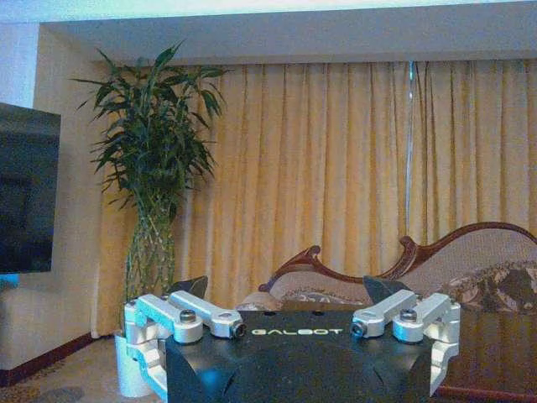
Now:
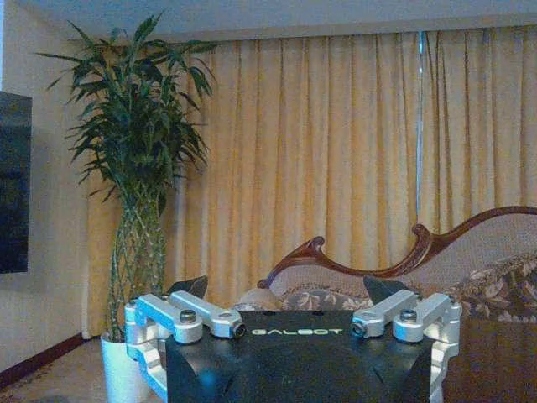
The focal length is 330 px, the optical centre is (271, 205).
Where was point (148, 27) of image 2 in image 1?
[168, 55]
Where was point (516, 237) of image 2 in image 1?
[491, 249]
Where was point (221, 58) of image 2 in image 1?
[230, 82]
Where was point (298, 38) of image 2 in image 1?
[299, 64]
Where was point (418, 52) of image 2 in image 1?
[408, 79]
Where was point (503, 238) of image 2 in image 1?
[480, 250]
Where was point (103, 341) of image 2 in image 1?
[118, 337]
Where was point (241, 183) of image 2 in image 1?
[244, 195]
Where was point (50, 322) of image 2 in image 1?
[64, 321]
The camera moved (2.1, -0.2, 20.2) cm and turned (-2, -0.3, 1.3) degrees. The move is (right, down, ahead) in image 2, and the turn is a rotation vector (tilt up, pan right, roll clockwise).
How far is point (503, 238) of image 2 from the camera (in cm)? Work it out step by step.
Same point in image 1: (480, 250)
Lens distortion: small
With the camera's turn undone = (480, 250) rotated by (2, 0.3, -1.3) degrees = (482, 234)
Parallax in x = 482 - 503 = -21 px
Pixels from centre = 482 - 271 = 211 px
Depth = (focal length · move right - pixels from centre · move ahead) / parallax = (330 · 2.1 - 211 · 20.2) / (-21) = (693 - 4262.2) / (-21) = -3569.2 / (-21) = 170.0 cm
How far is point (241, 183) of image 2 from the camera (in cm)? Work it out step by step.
Same point in image 1: (244, 195)
Lens distortion: small
With the camera's turn undone = (244, 195) rotated by (2, 0.3, -1.3) degrees = (245, 184)
Parallax in x = 245 - 241 = 4 px, too small to triangulate
Estimated depth ≈ 247.0 cm
